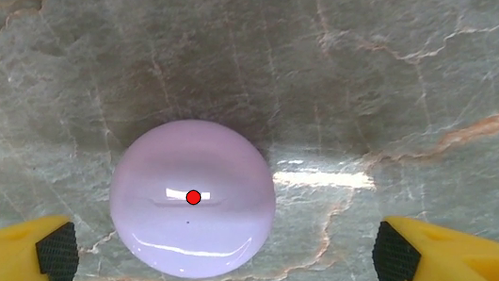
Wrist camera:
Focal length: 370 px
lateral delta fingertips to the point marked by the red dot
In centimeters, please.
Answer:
left by 0.9cm
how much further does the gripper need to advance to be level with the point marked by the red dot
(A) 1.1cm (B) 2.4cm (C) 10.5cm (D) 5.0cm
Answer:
A
